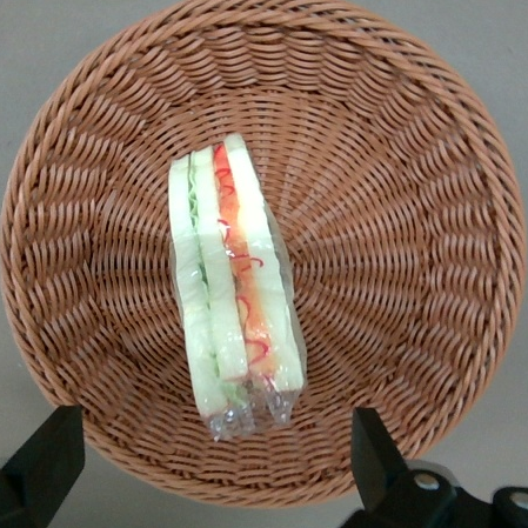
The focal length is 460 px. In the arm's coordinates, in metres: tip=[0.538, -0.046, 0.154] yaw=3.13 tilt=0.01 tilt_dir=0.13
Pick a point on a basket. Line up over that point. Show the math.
Basket: at (383, 162)
Spot straight below the gripper: (225, 387)
Error right in the picture ≈ 0.091 m
Error up in the picture ≈ 0.096 m
Picture right, in the arm's axes = (cos(yaw), sin(yaw)) = (cos(3.13), sin(3.13)) = (-1.000, 0.012)
Picture up, in the arm's axes = (-sin(yaw), cos(yaw)) = (-0.012, -1.000)
Move = error right · picture right + error up · picture up = 0.091 · (-1.000, 0.012) + 0.096 · (-0.012, -1.000) = (-0.092, -0.095) m
Target = tip + move = (0.538, -0.046) + (-0.092, -0.095) = (0.446, -0.141) m
Length of the move = √((-0.092)² + (-0.095)²) = 0.132 m
Lined up before the move (within 0.02 m)? 0.132 ≥ 0.02, so no
